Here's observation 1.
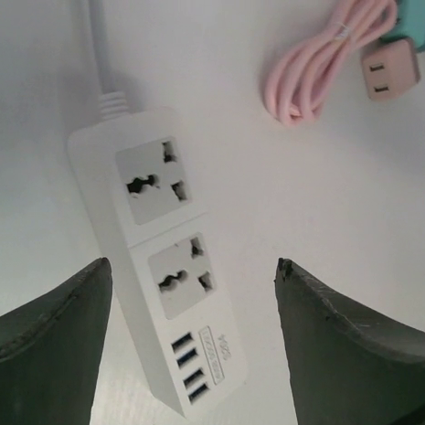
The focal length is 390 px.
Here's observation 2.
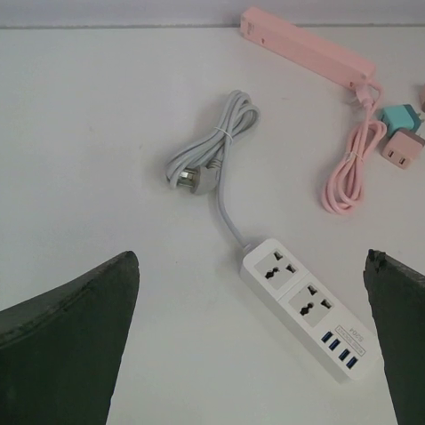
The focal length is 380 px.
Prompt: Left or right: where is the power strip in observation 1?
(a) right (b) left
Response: (b) left

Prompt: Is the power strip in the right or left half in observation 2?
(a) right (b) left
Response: (a) right

